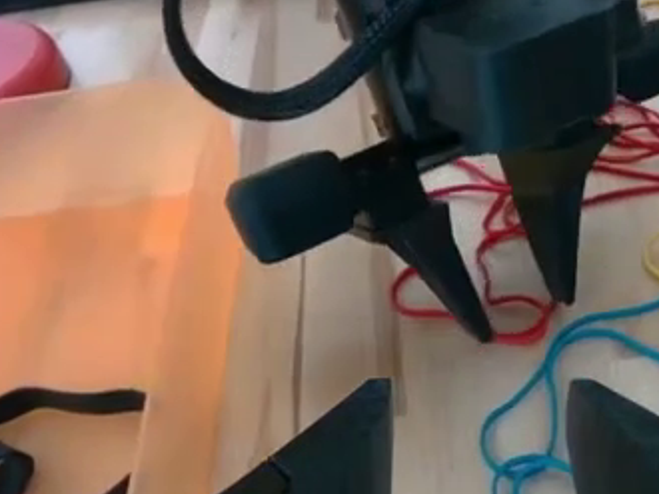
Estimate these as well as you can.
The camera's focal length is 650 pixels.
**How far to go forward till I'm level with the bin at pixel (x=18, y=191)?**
About 25.4 centimetres.

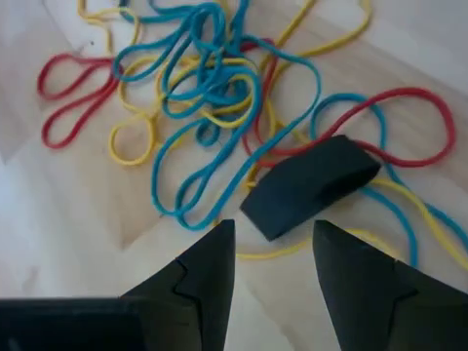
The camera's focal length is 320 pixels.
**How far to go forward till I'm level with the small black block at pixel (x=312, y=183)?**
About 1.0 centimetres.

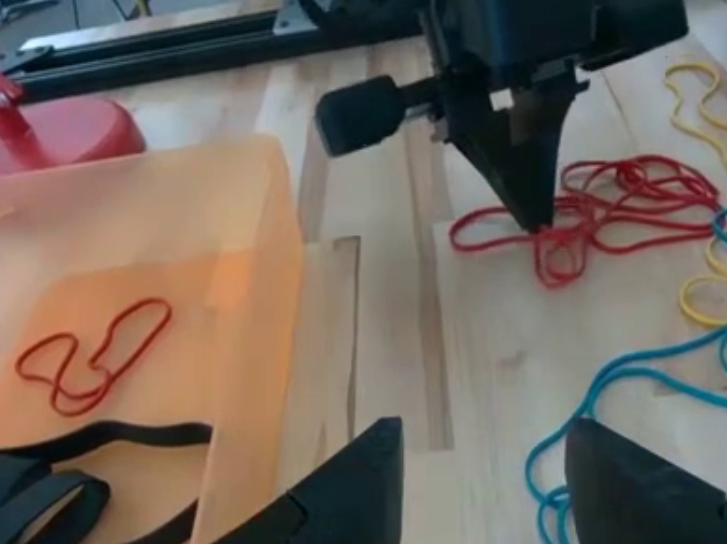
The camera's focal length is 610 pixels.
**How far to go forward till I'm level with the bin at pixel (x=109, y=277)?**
About 25.9 centimetres.

